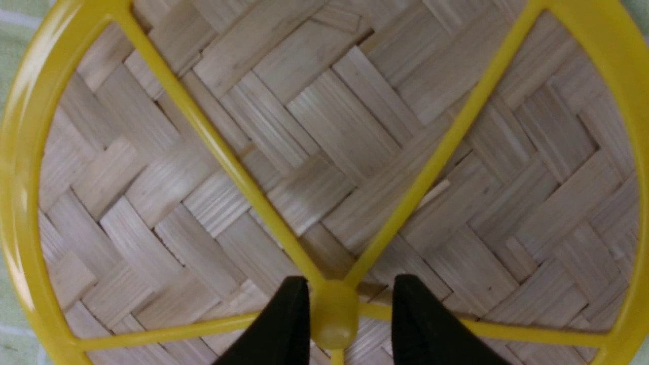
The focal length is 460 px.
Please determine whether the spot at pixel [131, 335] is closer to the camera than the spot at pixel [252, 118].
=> No.
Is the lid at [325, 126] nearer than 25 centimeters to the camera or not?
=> Yes.
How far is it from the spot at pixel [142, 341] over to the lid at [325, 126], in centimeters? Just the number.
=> 9.5
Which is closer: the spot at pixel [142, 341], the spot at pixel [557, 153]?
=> spot at pixel [557, 153]
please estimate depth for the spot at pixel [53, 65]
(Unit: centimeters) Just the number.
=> 13.3
